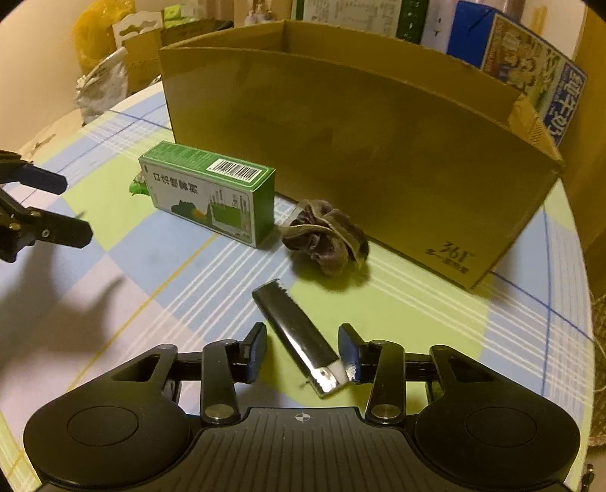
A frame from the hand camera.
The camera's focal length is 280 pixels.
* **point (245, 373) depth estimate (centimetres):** 9.1
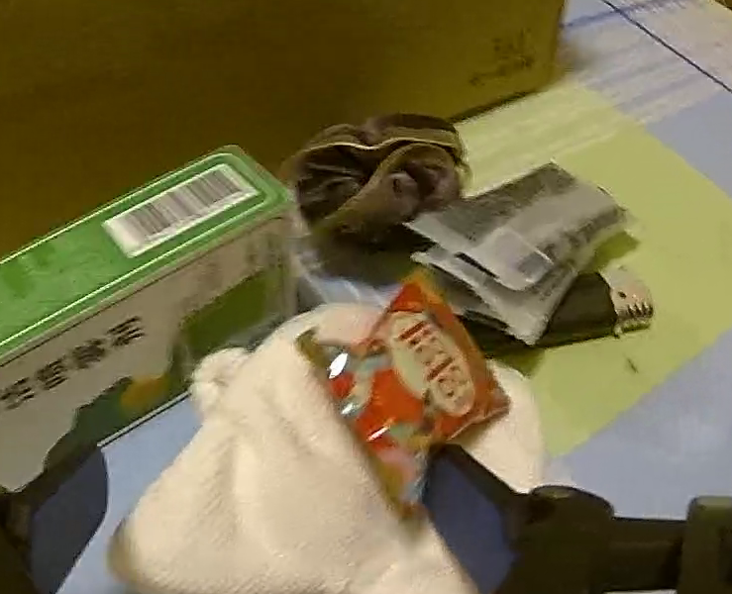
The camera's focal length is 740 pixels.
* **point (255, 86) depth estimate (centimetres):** 22.6
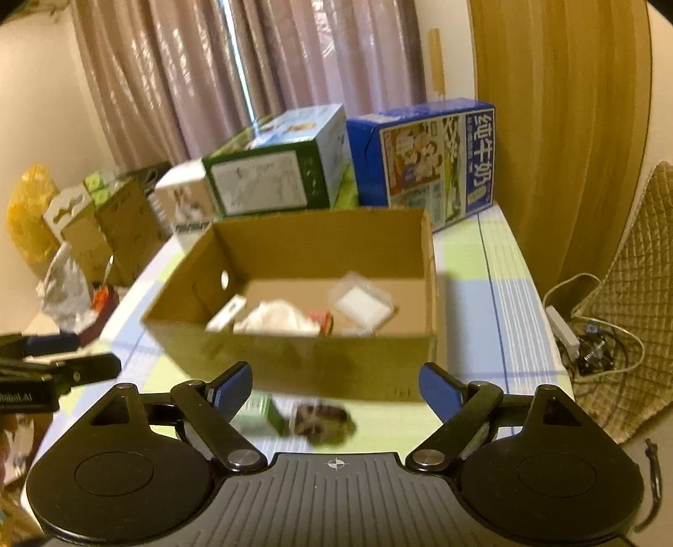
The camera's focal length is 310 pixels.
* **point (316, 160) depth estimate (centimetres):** 42.8
